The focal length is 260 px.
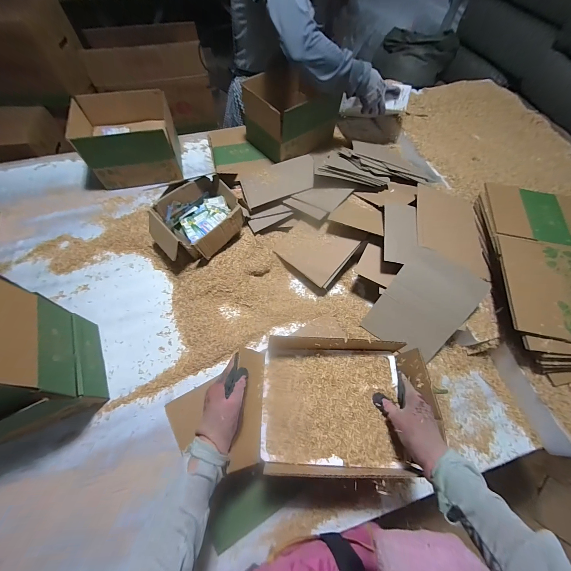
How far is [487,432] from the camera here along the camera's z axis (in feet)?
1.885

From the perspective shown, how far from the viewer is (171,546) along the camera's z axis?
29.4cm

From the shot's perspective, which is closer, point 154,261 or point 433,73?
point 154,261

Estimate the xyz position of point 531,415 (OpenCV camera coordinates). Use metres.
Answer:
(0.533, 0.282, 0.571)

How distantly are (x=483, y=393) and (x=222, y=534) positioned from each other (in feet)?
2.046

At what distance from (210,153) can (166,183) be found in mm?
203

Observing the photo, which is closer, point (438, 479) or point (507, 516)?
point (507, 516)

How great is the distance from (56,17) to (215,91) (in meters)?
1.260

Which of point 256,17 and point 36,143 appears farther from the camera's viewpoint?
point 36,143

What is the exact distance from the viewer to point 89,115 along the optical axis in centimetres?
82.1

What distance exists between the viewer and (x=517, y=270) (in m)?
0.579

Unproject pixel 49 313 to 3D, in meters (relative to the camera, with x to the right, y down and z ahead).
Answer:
(-0.452, 0.053, 0.504)

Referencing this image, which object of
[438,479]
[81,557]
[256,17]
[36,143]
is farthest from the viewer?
[36,143]

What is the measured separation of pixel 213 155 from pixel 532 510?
6.288 feet

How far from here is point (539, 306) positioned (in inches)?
21.20

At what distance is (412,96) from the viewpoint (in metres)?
1.025

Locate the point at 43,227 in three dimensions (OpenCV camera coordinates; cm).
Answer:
(-71.9, -17.1, 78.3)

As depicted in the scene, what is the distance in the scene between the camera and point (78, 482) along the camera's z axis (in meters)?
0.513

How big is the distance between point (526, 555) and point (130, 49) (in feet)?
6.734

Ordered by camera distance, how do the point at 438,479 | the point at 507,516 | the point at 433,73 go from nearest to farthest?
the point at 507,516, the point at 438,479, the point at 433,73

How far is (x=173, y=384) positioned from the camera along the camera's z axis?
60.0 cm

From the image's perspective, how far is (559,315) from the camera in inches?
21.50

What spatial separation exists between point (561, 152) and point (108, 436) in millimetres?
1574
